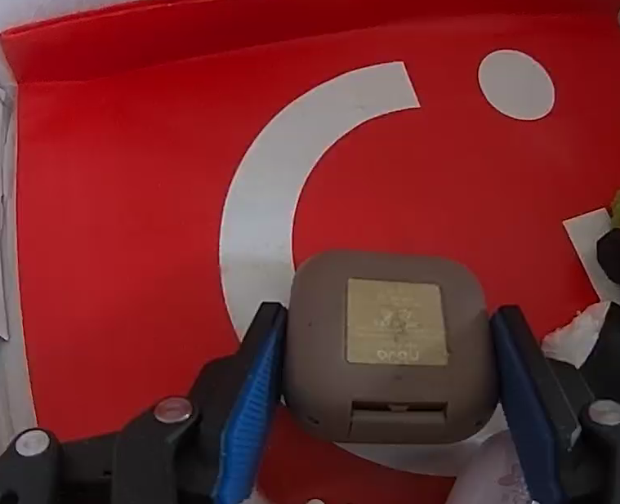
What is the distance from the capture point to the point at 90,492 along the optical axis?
0.243 ft

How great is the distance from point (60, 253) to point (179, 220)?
39 millimetres

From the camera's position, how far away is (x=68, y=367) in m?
0.128

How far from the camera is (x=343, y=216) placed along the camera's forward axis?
0.150 metres

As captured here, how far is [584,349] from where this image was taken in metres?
0.119

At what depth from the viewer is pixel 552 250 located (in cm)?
15.2

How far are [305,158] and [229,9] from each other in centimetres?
5.6

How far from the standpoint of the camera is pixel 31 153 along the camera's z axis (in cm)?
14.6

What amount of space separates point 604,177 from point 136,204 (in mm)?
163

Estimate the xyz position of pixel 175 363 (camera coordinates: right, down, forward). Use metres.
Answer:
(-0.037, 0.030, 0.131)

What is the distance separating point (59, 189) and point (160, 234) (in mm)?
38

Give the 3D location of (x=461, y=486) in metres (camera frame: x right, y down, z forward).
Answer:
(0.033, 0.057, 0.107)

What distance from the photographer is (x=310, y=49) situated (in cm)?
16.7

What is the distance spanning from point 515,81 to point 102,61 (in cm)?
15.1

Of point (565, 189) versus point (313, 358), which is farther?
point (565, 189)

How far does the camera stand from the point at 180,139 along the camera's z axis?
15.3cm

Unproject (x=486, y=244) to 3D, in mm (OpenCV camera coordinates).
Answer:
(55, -2, 151)

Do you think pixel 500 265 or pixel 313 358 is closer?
pixel 313 358

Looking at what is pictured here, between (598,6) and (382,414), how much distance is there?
0.202 meters

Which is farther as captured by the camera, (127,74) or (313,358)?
(127,74)

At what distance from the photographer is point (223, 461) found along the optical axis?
75mm
